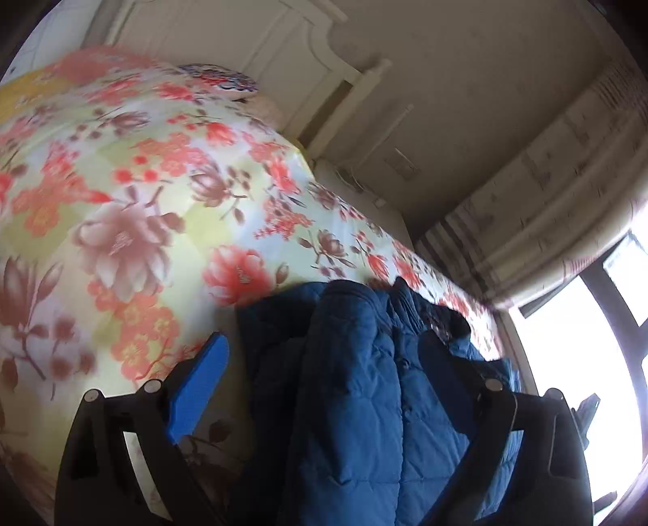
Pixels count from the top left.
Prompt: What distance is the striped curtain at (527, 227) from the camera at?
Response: approximately 707 mm

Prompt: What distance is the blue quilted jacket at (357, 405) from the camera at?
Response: approximately 123 mm

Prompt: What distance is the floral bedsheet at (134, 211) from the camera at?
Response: approximately 146 mm

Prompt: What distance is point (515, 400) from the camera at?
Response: approximately 53 mm

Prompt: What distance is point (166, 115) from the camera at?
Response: approximately 213 mm

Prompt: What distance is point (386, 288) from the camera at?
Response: approximately 382 mm

